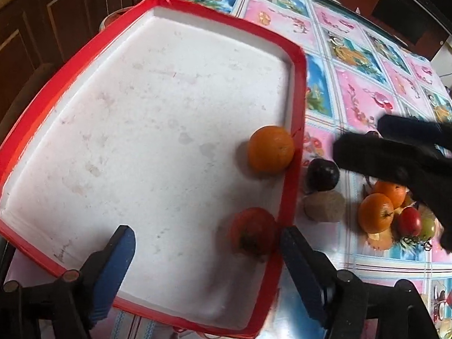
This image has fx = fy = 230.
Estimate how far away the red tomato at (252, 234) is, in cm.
13.6
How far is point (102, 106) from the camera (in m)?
0.176
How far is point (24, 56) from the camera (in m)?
0.617
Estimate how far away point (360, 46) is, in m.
0.354
